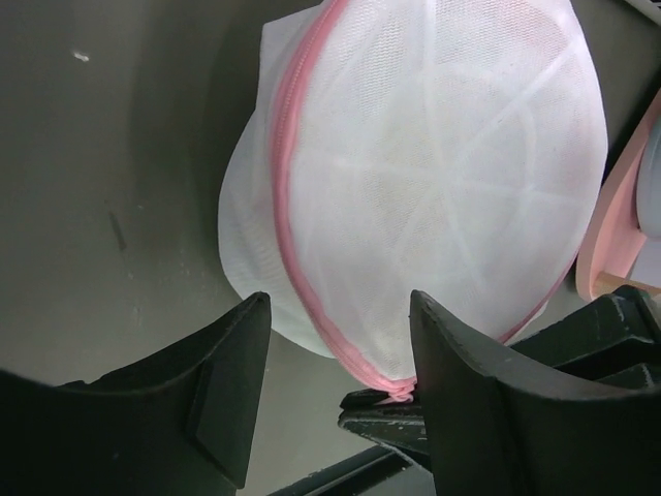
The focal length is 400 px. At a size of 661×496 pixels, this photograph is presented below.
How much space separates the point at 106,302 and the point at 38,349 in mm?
28

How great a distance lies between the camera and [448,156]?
165 mm

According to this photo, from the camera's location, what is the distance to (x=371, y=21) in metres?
0.128

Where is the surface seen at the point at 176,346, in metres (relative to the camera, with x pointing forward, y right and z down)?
(0.093, -0.037, 0.023)

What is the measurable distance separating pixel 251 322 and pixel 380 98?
88mm

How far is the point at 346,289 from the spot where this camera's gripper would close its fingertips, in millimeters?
6

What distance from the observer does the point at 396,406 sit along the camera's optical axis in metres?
0.172

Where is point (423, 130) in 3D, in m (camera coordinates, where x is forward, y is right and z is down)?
(0.156, 0.034, -0.046)

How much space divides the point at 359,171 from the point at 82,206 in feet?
0.330

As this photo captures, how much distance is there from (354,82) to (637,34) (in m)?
0.423

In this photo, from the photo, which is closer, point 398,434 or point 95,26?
point 95,26

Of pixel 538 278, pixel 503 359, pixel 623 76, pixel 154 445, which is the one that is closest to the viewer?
pixel 154 445

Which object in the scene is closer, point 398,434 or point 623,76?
point 398,434

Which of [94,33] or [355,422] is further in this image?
[355,422]

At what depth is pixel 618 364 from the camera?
0.140 metres

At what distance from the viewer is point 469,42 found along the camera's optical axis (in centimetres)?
15.1

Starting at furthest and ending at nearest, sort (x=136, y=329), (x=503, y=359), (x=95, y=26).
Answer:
(x=136, y=329), (x=95, y=26), (x=503, y=359)

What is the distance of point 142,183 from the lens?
0.154 meters

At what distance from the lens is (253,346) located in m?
0.120

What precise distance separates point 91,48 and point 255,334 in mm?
109

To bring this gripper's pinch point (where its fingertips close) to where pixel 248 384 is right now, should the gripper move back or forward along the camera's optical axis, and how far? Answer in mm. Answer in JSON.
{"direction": "back", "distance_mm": 36}

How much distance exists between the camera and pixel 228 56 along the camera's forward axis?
0.160m

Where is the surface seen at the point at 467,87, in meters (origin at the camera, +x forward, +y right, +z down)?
(0.158, 0.052, -0.064)

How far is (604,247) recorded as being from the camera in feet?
1.479

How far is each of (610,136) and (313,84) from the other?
0.437 metres

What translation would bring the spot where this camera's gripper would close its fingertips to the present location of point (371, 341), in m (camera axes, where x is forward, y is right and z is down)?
(0.010, 0.013, 0.017)

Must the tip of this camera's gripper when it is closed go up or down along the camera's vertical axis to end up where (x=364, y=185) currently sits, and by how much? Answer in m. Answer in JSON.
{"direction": "up", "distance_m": 0.042}
